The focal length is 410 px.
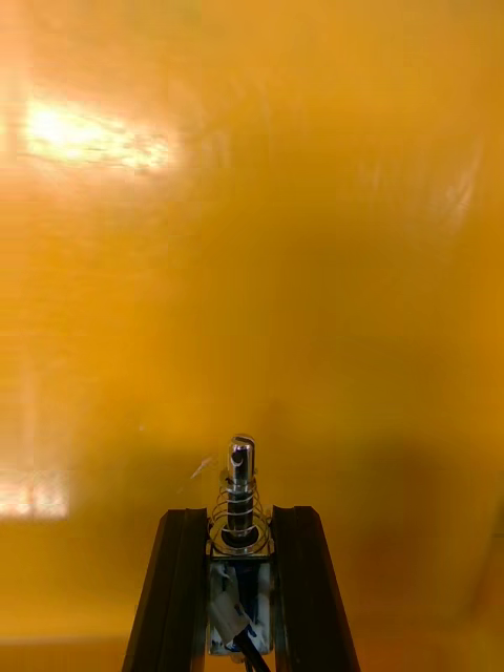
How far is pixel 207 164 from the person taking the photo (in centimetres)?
9.6

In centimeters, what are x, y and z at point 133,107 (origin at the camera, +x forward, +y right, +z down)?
(9.1, -2.4, -4.8)

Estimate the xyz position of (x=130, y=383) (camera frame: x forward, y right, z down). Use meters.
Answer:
(0.111, -0.030, 0.016)

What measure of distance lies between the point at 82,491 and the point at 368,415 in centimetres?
8.7

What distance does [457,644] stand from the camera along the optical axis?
15.0 cm

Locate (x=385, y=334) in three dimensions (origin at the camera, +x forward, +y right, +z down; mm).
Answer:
(115, 40, 2)

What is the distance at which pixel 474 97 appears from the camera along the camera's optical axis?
98 millimetres

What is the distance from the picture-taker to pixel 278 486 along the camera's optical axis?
0.13 meters

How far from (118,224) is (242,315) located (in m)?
0.04

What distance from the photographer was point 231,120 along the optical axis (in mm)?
94

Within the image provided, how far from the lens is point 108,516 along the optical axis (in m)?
0.12

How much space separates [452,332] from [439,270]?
0.063 feet

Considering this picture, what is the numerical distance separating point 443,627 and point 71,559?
5.43 inches

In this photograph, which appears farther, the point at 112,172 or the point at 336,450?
the point at 336,450

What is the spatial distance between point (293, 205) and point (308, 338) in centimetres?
3.5

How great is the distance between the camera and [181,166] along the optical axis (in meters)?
0.10

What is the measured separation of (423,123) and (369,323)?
5.1 cm

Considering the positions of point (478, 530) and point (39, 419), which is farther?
point (478, 530)

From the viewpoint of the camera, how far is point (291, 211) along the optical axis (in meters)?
0.10

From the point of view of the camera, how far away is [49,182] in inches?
3.67

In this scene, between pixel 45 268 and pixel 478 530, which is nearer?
pixel 45 268
